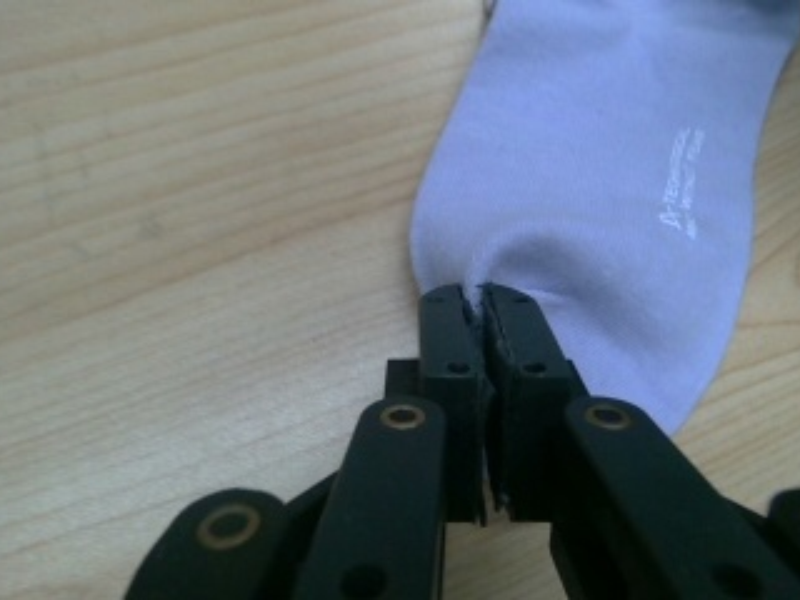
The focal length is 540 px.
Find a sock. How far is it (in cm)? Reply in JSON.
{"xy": [583, 206], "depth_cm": 11.7}
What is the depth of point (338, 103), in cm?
14.4
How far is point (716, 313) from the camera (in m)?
0.115
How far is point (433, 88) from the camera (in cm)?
14.8
